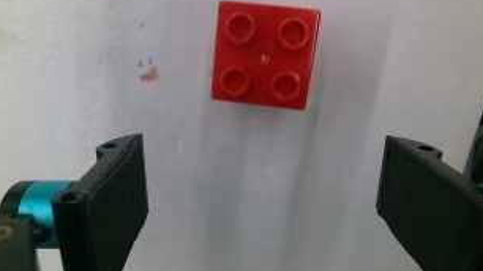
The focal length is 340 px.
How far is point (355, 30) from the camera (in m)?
0.138
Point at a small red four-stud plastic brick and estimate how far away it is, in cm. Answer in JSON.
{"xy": [267, 33], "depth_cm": 10.6}
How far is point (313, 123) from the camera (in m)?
0.150
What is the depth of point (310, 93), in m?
0.147
